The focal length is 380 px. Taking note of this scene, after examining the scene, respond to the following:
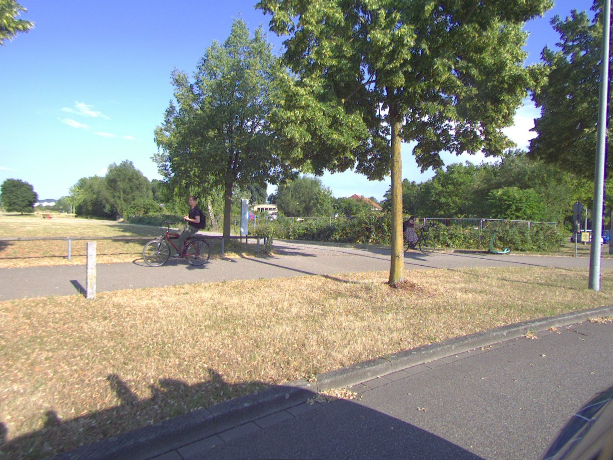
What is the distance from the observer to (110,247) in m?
12.5

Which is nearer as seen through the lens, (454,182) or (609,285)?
(609,285)

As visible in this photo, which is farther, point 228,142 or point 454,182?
point 454,182

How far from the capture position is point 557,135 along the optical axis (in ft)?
45.8

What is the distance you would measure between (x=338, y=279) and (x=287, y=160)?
3.79 meters

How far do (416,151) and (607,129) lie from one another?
555 centimetres

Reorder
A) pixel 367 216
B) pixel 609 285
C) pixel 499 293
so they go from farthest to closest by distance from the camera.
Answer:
pixel 367 216
pixel 609 285
pixel 499 293

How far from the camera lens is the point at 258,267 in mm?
10500

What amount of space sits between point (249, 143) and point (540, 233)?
22.0 meters

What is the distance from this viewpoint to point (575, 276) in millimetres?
11916

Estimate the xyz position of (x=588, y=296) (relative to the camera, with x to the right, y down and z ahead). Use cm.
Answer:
(588, 133, 842)

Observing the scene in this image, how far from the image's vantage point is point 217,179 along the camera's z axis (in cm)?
1476

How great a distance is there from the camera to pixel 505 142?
8.85 m

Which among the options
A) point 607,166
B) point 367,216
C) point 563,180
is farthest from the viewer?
point 563,180

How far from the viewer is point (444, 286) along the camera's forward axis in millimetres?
8526

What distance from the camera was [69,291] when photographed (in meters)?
6.45

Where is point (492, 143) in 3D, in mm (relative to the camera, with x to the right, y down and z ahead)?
(4306, -1942, 9156)

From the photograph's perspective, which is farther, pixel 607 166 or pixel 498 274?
pixel 498 274

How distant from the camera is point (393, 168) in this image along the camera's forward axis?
7920mm

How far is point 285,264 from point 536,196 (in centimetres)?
2424

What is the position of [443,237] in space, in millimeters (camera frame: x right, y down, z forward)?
(8513, 420, 24466)

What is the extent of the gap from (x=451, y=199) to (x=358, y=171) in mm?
51994

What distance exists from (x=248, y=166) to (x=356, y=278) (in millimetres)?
5823
